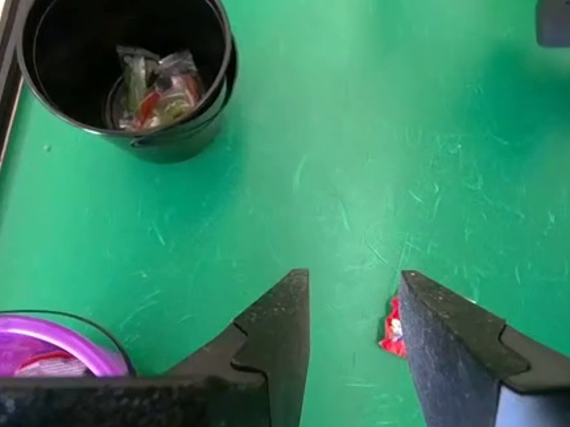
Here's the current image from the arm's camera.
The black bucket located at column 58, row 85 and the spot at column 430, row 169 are 333 mm apart.
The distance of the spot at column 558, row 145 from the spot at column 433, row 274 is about 198 mm.
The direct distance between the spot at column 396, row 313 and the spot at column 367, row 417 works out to 94 mm.
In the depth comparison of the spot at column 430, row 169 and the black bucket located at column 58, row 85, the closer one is the black bucket located at column 58, row 85.
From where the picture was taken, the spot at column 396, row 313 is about 380 mm away.
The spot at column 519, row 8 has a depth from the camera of 458 mm.
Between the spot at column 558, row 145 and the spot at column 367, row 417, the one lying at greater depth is the spot at column 558, row 145.
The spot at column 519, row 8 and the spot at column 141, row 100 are 417 mm apart.
